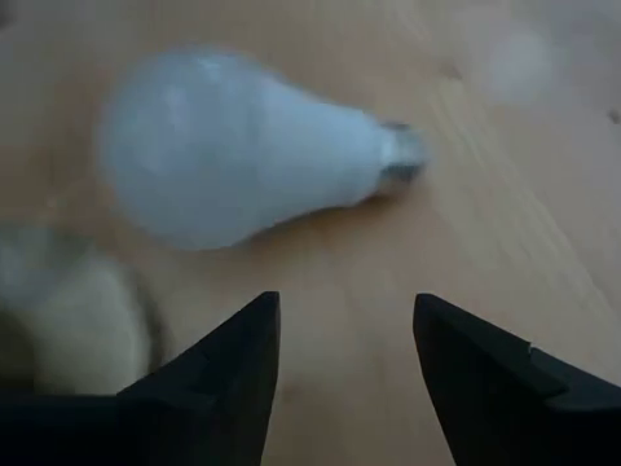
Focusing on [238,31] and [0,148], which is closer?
[0,148]

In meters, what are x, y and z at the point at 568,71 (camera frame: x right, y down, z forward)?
(0.115, -0.072, 0.187)

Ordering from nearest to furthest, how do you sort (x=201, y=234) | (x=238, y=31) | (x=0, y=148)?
1. (x=201, y=234)
2. (x=0, y=148)
3. (x=238, y=31)

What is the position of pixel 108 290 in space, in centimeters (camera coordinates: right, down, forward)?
(-6.8, 1.9, 14.0)

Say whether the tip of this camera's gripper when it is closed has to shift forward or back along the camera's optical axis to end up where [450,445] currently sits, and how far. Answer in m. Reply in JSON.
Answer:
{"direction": "back", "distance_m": 0.023}

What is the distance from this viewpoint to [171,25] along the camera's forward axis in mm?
194

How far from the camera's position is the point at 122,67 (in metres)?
0.182

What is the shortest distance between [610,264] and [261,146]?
0.129 meters

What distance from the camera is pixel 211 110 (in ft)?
0.371

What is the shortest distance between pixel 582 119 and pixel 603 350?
9.6 cm

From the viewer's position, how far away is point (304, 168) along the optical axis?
12.2cm

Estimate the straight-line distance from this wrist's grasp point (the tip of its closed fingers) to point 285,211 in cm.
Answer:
3.6

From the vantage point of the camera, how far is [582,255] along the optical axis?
15.0 cm

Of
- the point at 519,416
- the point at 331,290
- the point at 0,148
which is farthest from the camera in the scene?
the point at 0,148

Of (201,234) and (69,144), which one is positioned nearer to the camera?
(201,234)

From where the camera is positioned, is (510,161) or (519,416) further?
(510,161)

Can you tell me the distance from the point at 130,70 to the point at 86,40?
0.029 metres

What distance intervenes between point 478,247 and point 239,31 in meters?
0.141

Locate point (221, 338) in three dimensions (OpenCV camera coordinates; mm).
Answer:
(-17, 20, 78)

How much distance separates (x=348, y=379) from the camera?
13.1cm

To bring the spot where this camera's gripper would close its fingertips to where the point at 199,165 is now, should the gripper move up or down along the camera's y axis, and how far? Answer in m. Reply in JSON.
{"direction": "up", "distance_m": 0.037}

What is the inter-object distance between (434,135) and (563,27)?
0.094 metres

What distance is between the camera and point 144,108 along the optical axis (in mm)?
114

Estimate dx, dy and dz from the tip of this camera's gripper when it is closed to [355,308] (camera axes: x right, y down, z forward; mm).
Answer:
(6, 6, 31)

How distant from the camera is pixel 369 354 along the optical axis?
5.29 inches

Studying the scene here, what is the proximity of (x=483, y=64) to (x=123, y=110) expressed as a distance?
0.153 meters

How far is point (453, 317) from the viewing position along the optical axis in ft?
0.293
